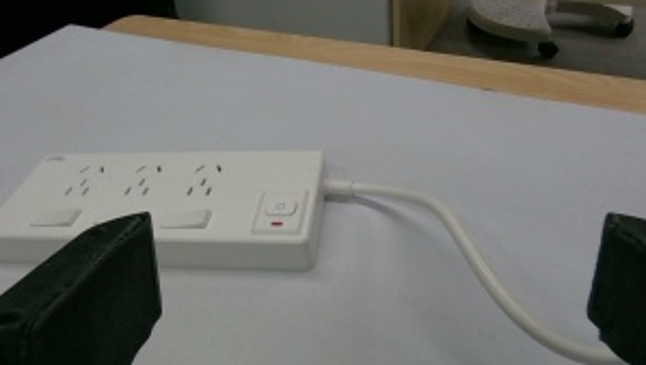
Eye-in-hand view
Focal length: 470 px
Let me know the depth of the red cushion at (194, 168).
Red cushion not visible.
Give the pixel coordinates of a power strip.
(165, 204)
